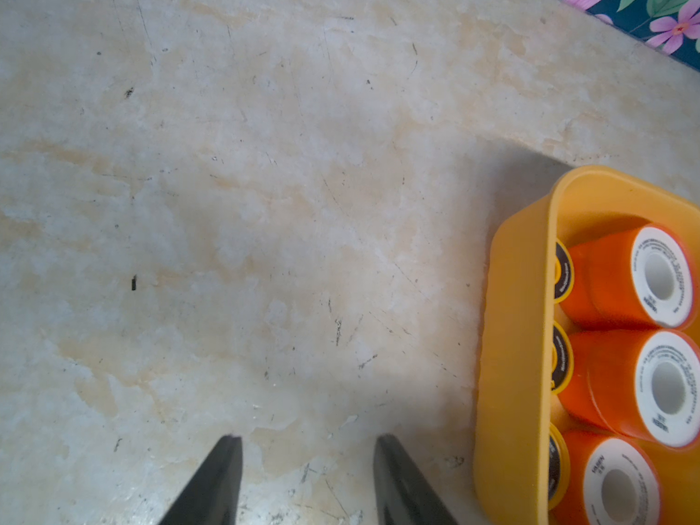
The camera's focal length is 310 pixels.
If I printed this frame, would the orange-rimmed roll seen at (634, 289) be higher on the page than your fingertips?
yes
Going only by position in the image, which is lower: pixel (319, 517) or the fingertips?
pixel (319, 517)
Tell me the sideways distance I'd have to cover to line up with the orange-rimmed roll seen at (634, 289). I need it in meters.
0.215 m right
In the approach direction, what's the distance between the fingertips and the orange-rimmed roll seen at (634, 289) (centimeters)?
11.8 cm
